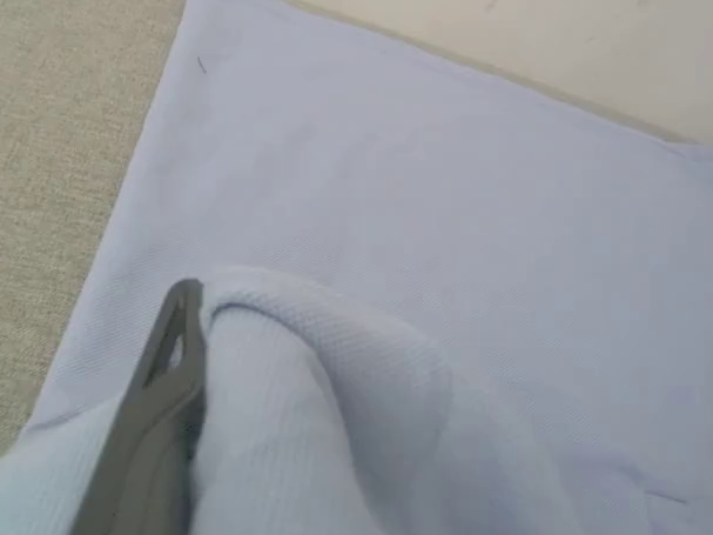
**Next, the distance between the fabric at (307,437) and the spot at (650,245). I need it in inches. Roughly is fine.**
11 inches.

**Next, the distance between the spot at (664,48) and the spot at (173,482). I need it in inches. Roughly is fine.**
27 inches.

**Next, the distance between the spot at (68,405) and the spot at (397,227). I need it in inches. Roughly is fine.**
6 inches.

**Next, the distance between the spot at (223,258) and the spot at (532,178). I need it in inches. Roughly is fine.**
7 inches.

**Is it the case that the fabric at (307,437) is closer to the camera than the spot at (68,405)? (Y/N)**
Y.

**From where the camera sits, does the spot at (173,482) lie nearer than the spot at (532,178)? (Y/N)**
Y.

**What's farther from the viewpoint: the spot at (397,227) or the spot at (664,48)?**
The spot at (664,48).

